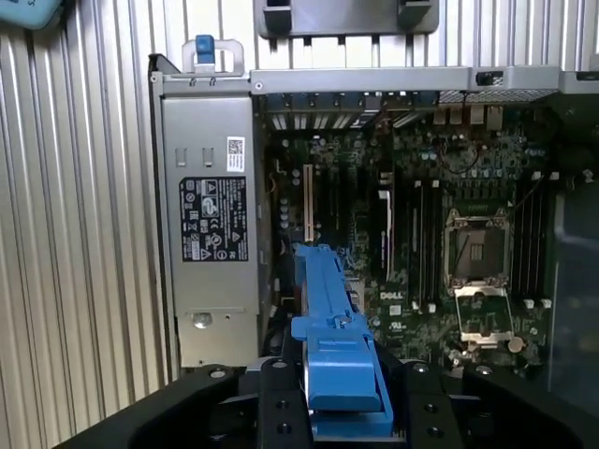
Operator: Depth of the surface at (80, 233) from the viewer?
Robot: roughly 0.462 metres
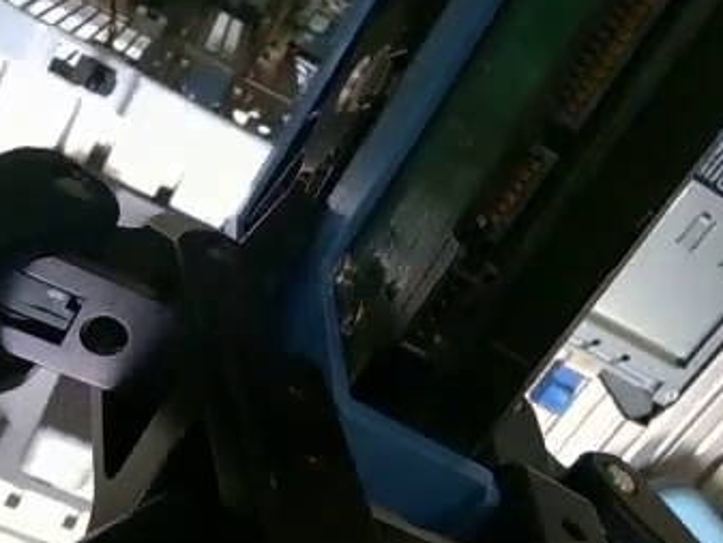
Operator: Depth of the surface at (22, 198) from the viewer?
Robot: roughly 0.105 metres
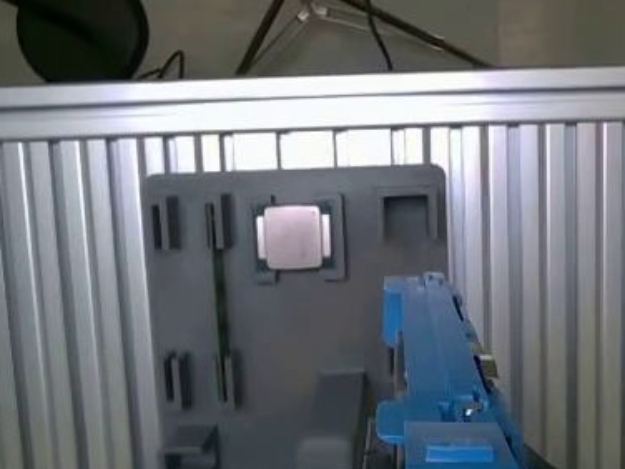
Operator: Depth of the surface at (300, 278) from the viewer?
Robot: roughly 0.458 metres
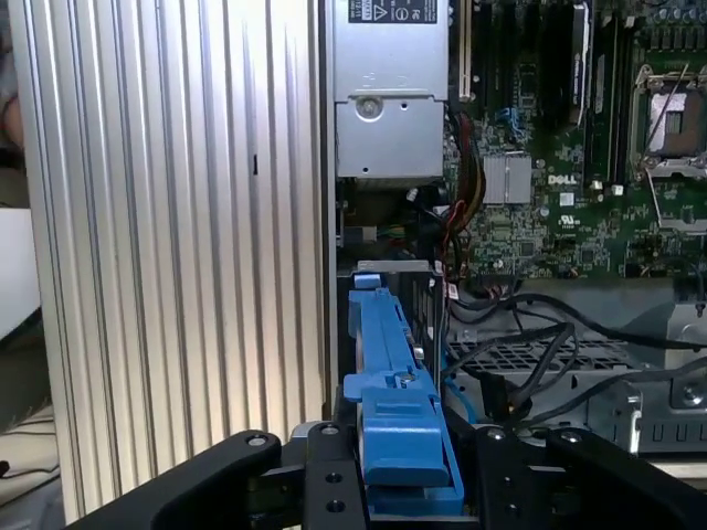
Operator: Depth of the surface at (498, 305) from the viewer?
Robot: roughly 0.427 metres
